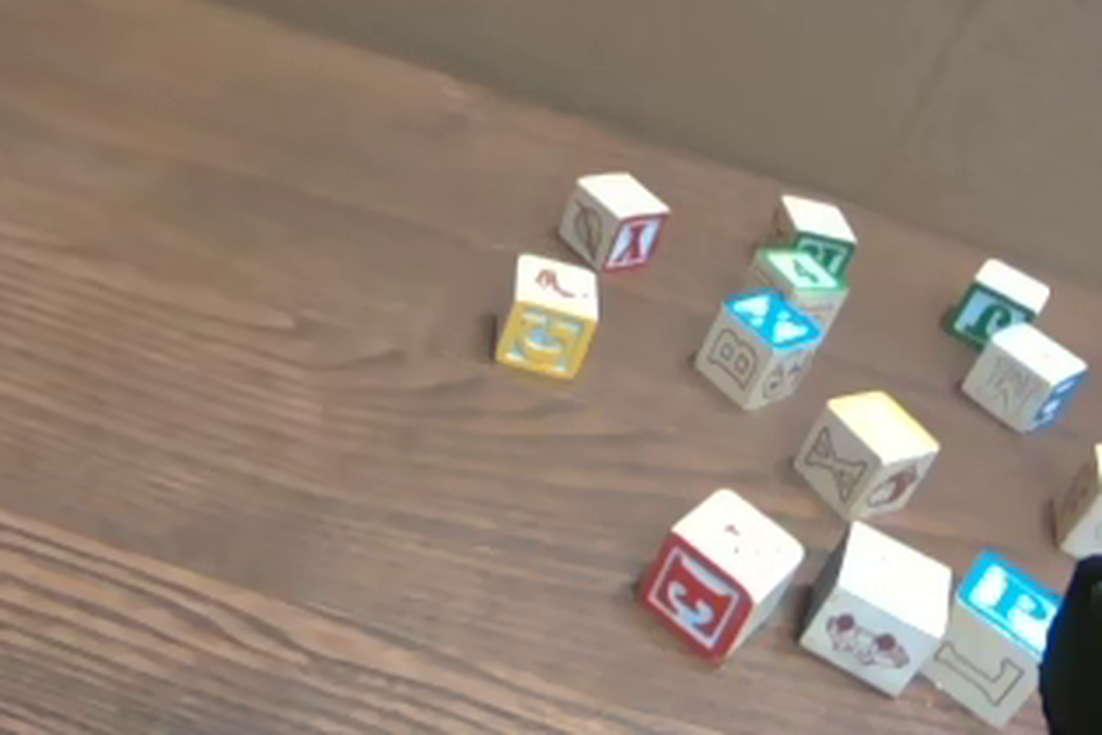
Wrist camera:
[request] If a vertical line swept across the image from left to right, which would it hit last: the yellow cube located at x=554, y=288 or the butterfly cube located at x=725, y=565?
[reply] the butterfly cube
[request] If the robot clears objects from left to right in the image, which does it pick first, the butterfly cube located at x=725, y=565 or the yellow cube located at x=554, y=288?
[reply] the yellow cube
